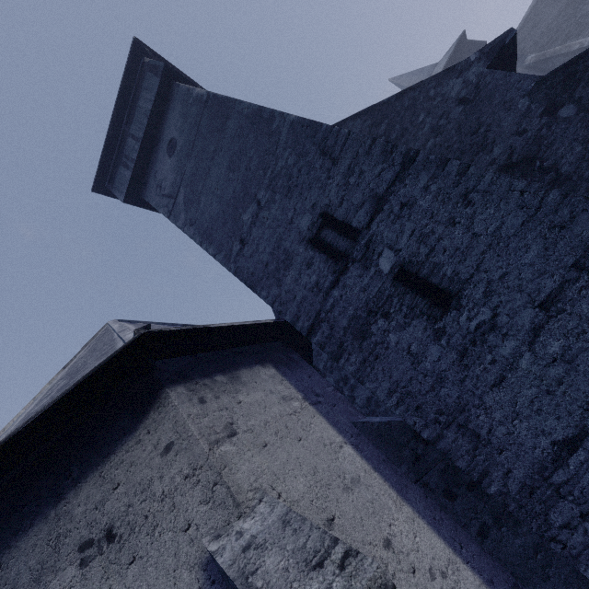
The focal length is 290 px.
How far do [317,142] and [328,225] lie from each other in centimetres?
151

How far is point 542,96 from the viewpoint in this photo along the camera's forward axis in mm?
5180

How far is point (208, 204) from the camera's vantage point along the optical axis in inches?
274

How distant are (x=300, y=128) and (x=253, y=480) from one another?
556 cm

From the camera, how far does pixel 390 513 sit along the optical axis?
3.68m

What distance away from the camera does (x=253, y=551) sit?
8.08ft

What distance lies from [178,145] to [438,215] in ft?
22.7

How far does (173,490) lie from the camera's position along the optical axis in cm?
312

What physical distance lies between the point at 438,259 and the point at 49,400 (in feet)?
20.9

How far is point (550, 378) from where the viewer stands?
10.7ft

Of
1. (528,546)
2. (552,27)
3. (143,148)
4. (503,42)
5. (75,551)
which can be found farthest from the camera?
(552,27)

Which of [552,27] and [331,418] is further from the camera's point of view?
[552,27]

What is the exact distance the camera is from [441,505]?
13.6 feet

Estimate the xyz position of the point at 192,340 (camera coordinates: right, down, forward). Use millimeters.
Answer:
(-1482, 664, 4293)

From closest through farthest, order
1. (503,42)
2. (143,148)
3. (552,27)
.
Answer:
(503,42)
(143,148)
(552,27)

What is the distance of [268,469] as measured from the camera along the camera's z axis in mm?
3432

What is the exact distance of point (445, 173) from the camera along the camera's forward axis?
155 inches

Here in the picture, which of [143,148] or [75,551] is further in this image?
[143,148]

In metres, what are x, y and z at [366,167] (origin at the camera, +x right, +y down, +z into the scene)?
(1.13, -1.98, 4.61)

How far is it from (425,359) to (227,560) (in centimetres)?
313

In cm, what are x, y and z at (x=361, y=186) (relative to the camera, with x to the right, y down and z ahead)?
(106, -171, 466)

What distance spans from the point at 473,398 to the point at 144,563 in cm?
399

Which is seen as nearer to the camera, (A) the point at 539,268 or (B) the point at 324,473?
(A) the point at 539,268
